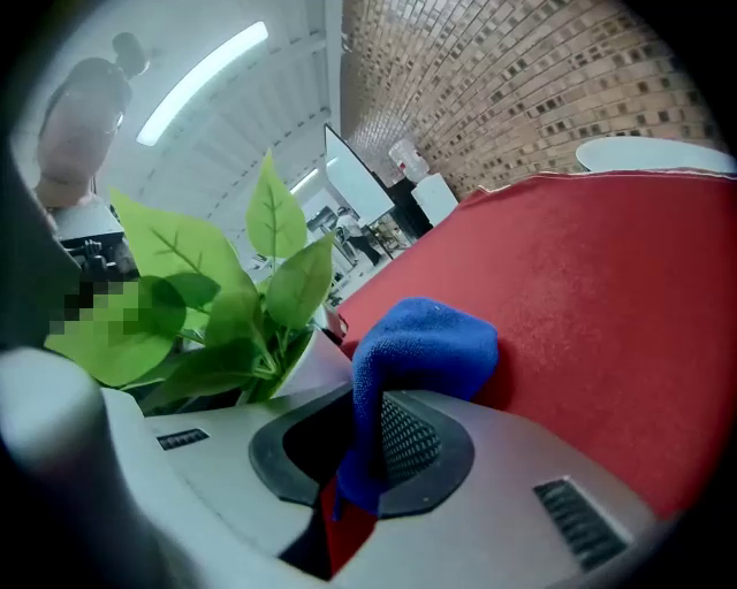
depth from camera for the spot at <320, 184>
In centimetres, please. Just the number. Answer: 526.6
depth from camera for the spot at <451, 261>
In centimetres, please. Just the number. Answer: 27.1
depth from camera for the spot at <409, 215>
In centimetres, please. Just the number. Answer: 240.2
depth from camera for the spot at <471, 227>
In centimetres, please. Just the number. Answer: 30.0
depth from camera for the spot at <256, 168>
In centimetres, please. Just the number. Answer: 272.0
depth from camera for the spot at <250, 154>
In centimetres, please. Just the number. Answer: 226.9
